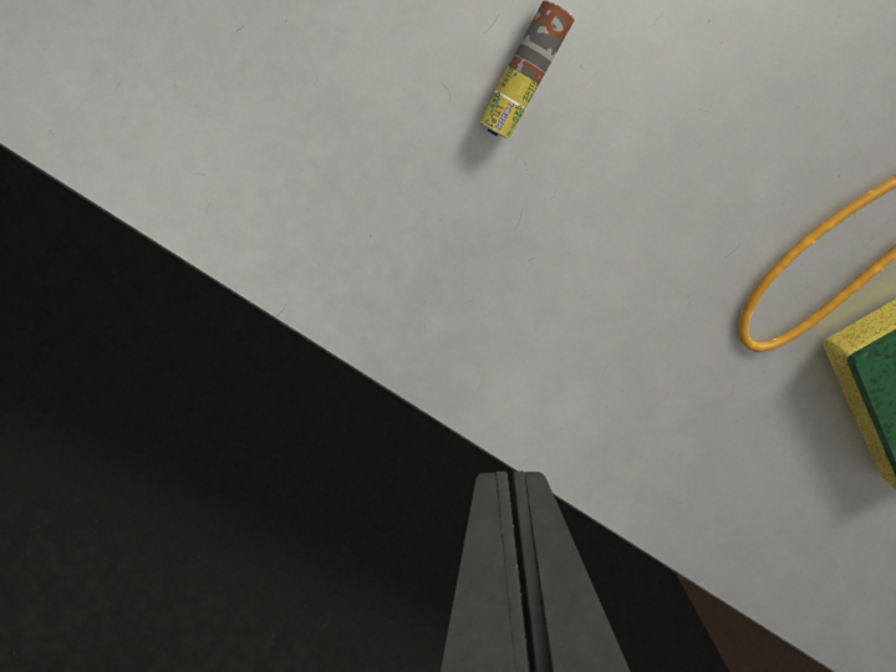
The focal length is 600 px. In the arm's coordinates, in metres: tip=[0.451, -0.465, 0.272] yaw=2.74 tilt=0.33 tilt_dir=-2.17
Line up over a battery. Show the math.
Battery: pixel (527, 69)
Going straight down, the gripper lands at: (441, 229)
Offset right in the image ≈ 0.035 m
Offset up in the image ≈ 0.065 m
Image right, in the arm's axes = (cos(yaw), sin(yaw)) = (cos(2.74), sin(2.74)) = (-0.920, 0.391)
Image up, in the arm's axes = (-sin(yaw), cos(yaw)) = (-0.391, -0.920)
Move = offset right × image right + offset up × image up = 0.035 × (-0.920, 0.391) + 0.065 × (-0.391, -0.920) = (-0.058, -0.046) m
Target = tip + move = (0.451, -0.465) + (-0.058, -0.046) = (0.393, -0.511) m
Length of the move = √((-0.058)² + (-0.046)²) = 0.074 m
Lined up to begin with (within 0.02 m)? 0.074 ≥ 0.02, so no
